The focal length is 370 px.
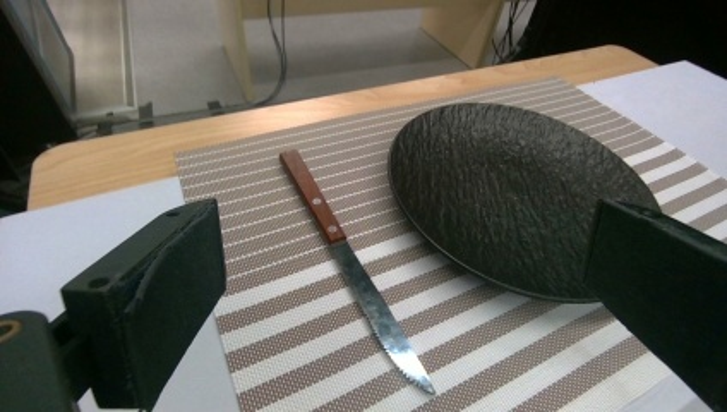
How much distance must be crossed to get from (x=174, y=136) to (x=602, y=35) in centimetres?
134.7

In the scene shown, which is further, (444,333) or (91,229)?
(91,229)

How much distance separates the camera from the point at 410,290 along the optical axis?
0.239m

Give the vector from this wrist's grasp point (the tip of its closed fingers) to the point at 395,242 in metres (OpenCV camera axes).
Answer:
(0.012, 0.024, 0.153)

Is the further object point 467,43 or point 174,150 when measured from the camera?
point 467,43

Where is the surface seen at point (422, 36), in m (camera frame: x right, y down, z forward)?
(0.355, -1.019, 2.235)

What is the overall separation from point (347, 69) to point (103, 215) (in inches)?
70.13

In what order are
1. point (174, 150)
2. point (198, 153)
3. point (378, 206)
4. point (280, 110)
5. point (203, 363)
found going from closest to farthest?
point (203, 363) → point (378, 206) → point (198, 153) → point (174, 150) → point (280, 110)

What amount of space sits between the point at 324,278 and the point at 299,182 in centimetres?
8.0

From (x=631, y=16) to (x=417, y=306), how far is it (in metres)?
1.298

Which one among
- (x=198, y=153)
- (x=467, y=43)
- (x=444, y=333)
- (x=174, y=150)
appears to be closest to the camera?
(x=444, y=333)

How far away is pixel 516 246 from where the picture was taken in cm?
25.8

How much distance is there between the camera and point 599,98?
1.445ft

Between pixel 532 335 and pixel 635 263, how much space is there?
16.6cm

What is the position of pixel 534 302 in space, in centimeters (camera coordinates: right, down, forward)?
(11.0, 6.3, 24.0)

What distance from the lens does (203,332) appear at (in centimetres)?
20.8

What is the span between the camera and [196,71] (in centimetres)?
164.9

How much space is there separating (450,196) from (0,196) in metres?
1.268

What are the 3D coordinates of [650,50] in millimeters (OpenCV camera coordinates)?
(821, -445, 1056)

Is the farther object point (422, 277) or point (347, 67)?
point (347, 67)

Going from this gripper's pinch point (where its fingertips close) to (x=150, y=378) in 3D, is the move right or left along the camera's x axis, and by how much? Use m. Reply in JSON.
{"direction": "left", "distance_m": 0.046}

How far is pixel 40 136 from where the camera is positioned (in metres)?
1.072

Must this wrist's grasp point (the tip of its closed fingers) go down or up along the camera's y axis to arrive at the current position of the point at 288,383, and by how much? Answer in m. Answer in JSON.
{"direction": "down", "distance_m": 0.091}

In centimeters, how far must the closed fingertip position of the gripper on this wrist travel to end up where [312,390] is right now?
13.0

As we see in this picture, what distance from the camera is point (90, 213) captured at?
10.07 inches

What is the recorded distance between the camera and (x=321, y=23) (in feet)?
7.377

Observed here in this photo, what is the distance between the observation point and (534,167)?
12.61 inches
